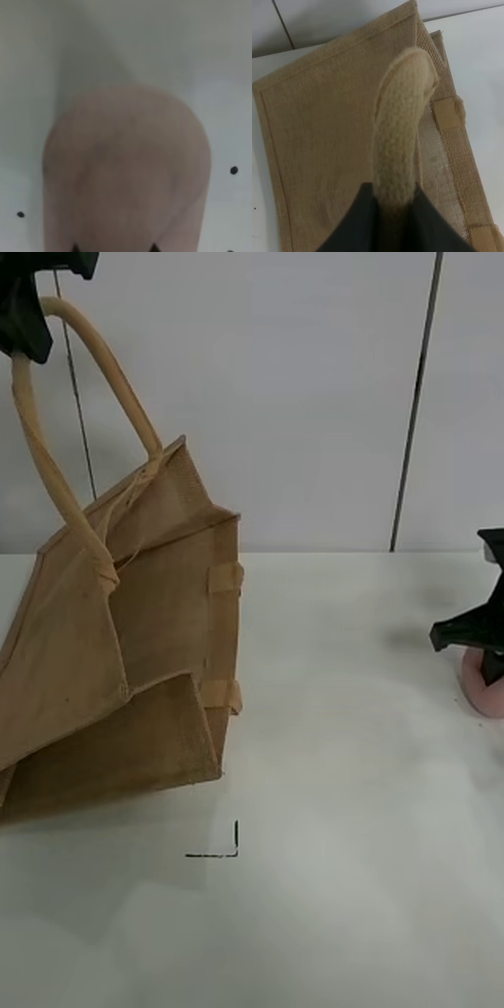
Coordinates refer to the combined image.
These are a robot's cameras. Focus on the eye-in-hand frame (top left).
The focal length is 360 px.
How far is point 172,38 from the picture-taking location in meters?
0.122

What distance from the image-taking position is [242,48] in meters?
0.125

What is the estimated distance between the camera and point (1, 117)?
123 mm

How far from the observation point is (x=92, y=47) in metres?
0.120

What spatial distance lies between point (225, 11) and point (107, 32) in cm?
3.9

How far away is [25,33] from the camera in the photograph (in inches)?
4.56

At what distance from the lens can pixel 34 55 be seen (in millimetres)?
118

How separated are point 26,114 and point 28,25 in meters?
0.030

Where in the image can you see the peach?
(127,176)

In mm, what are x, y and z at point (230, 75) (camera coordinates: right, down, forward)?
(36, -17, 127)

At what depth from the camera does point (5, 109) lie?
0.400 ft

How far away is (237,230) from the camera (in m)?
0.141

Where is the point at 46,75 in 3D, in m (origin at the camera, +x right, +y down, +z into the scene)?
(-0.027, -0.017, 0.121)
